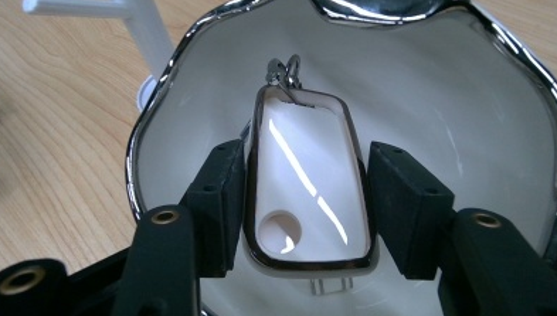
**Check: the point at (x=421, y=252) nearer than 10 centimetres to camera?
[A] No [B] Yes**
[B] Yes

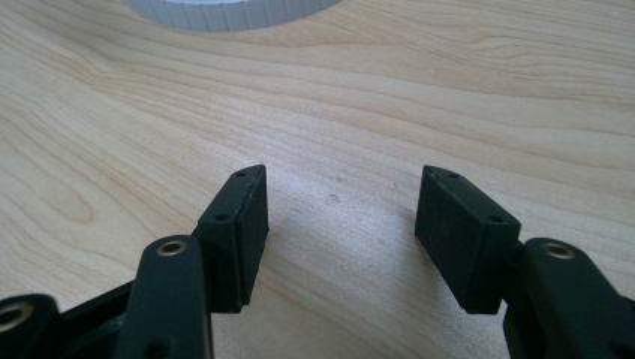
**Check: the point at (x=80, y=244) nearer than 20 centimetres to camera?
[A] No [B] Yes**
[B] Yes

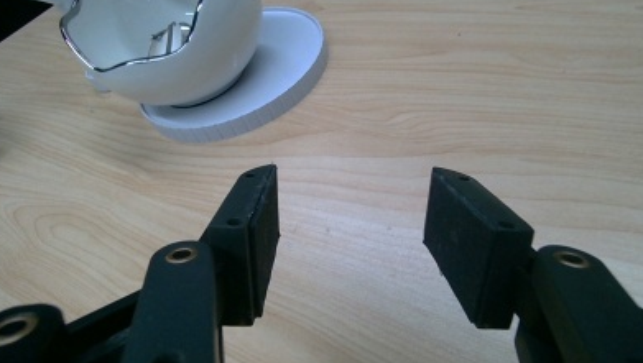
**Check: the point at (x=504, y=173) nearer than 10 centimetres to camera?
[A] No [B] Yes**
[A] No

